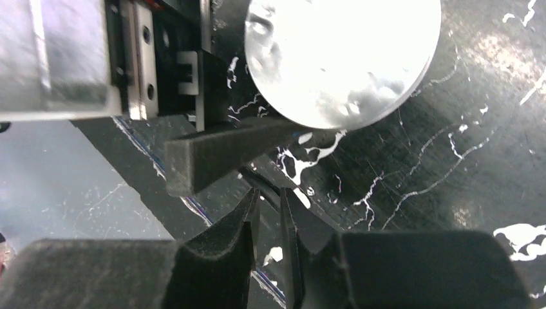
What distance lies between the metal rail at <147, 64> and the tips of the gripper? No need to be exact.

My estimate: 8 cm.

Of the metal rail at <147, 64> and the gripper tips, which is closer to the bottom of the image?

The gripper tips are nearer the bottom of the image than the metal rail at <147, 64>.

